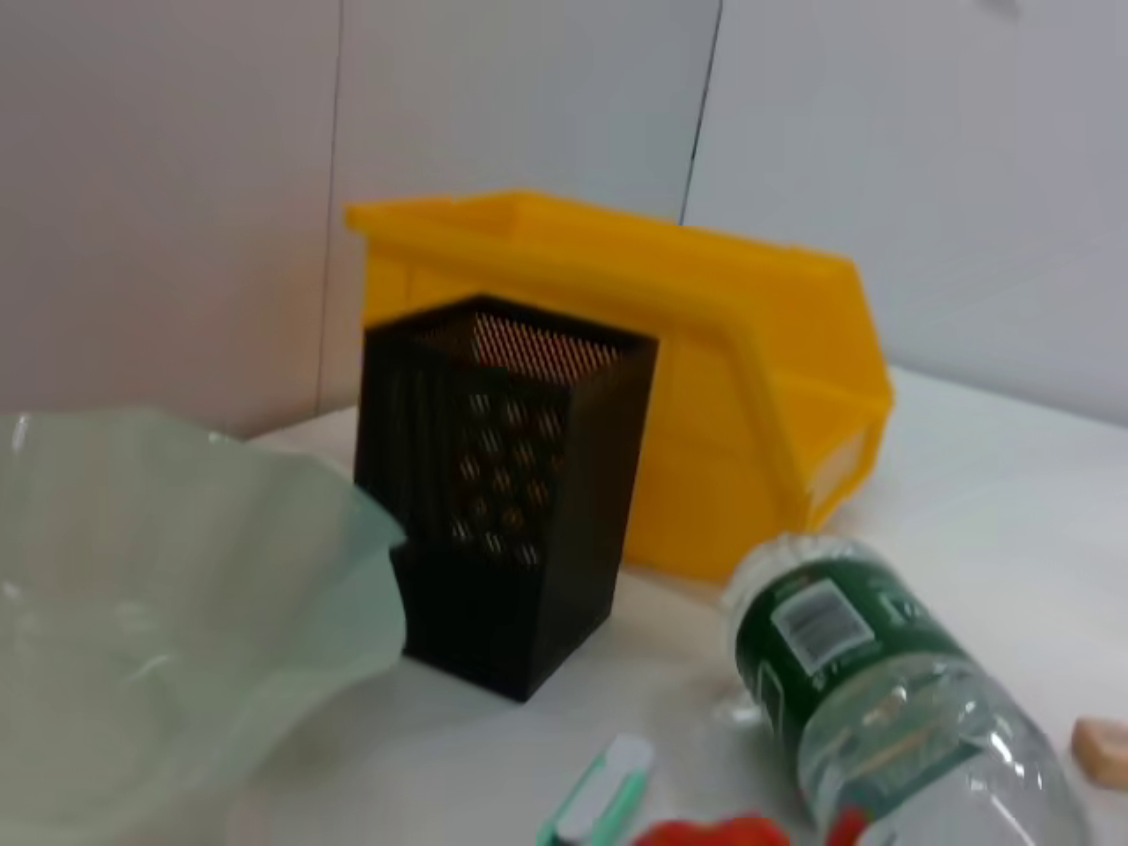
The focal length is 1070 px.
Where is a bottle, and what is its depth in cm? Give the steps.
Location: (882, 707)
Endpoints: (791, 771), (979, 663)
Span in pixels = sqrt((979 - 791)**2 + (771 - 663)**2) = 217 px
Real span ~ 5.7 cm
Distance from the camera = focal length * real span / span in pixels = 1070 * 5.7 / 217 = 28.1 cm
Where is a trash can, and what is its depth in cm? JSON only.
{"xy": [705, 406], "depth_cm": 39.9}
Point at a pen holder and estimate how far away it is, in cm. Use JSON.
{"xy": [503, 496], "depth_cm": 32.2}
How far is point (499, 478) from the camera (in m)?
0.321
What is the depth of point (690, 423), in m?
0.406
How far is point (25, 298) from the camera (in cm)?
39.9
